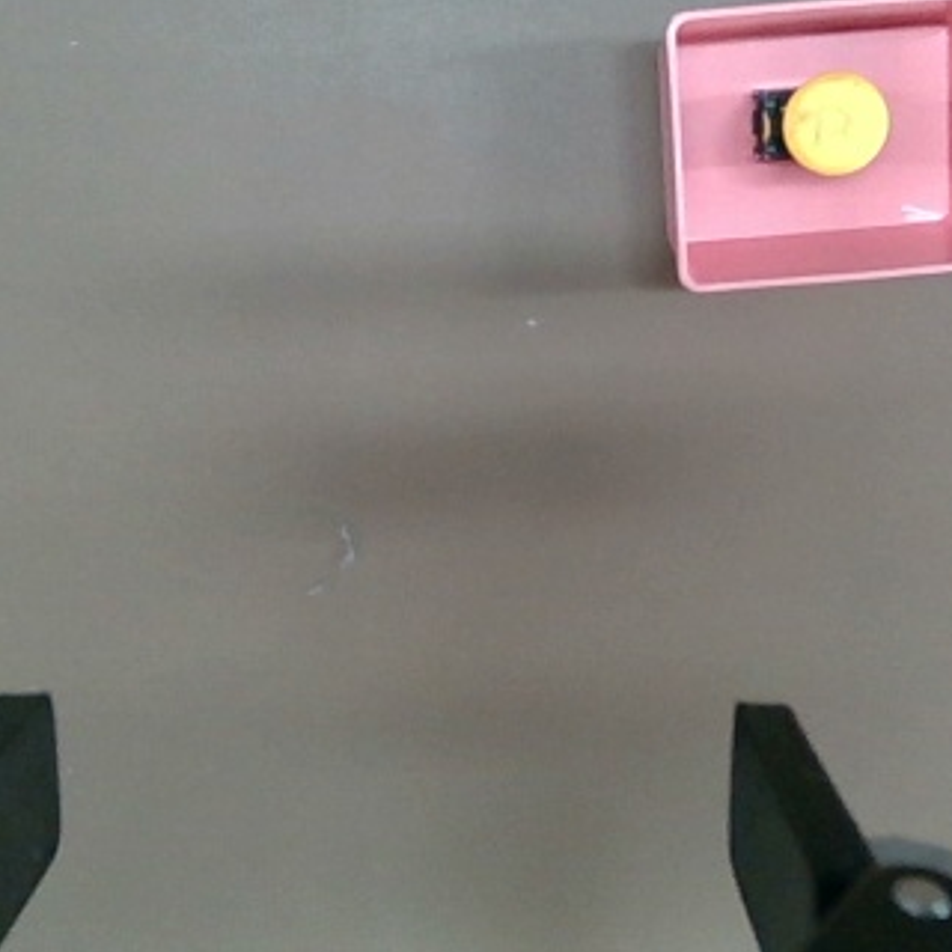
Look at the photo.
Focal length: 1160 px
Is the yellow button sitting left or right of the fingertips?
right

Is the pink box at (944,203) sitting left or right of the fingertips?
right

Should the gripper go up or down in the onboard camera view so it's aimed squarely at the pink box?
up

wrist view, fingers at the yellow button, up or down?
up

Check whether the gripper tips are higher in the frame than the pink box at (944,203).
no

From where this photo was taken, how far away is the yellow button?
43.0 cm

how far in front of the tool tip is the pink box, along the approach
36.3 cm

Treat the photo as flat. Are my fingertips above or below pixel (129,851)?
above

